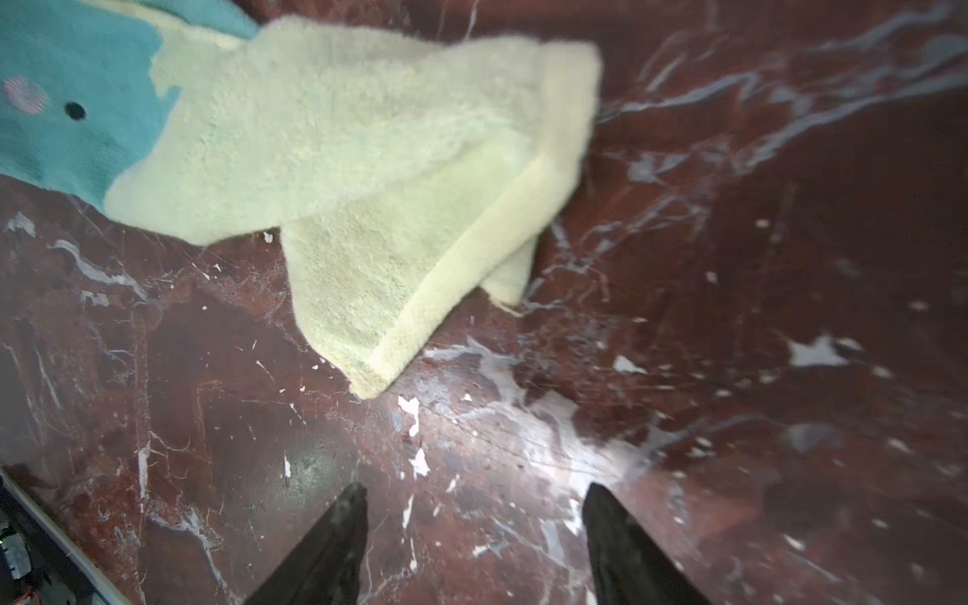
Q1. How much does the wrist need to advance for the fingertips to be even with the cream towel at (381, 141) in cm?
A1. 4 cm.

Q2. Give me the side offset to the cream towel, measured from the fingertips.
[A] left: 2 cm [B] right: 2 cm
A2. [A]

Q3. In the gripper's own coordinates, how far up or down is the cream towel from its approach axis?
[A] up: 8 cm [B] down: 8 cm
A3. [A]

